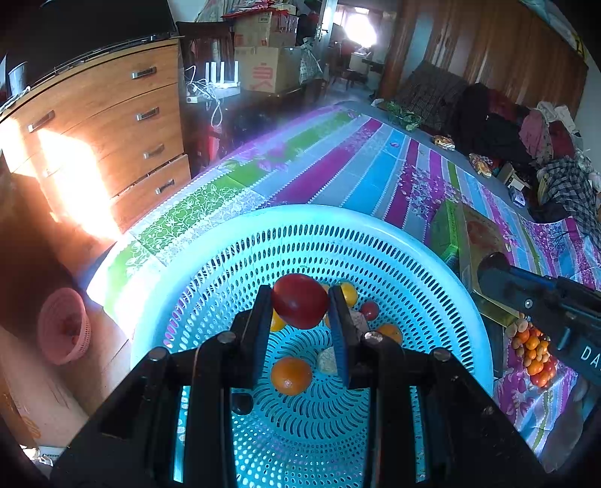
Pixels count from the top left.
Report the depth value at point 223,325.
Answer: 24.7 cm
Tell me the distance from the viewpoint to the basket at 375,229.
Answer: 28.0 cm
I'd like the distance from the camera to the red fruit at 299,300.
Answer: 10.6 cm
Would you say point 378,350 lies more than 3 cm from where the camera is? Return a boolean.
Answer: True
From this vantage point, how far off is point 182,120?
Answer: 92.1 cm
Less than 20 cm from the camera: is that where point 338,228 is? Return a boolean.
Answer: False
